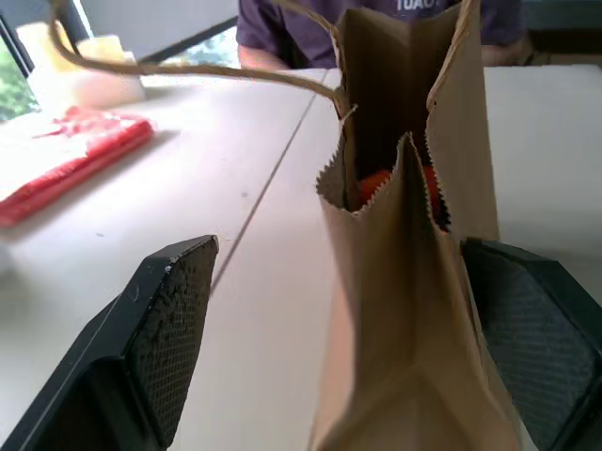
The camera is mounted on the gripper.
[INFO] depth offset the point at (284, 156) relative to the point at (388, 218): 31.2 centimeters
[INFO] range the point at (388, 218) to the point at (284, 156): 32.3 centimeters
[INFO] the point at (99, 327) vs the point at (135, 132) nearer: The point at (99, 327)
[INFO] measured depth of the point at (39, 133): 44.5 centimeters
[INFO] the point at (86, 23) distance from lens: 84.1 centimeters
[INFO] depth at the point at (416, 247): 9.5 centimeters
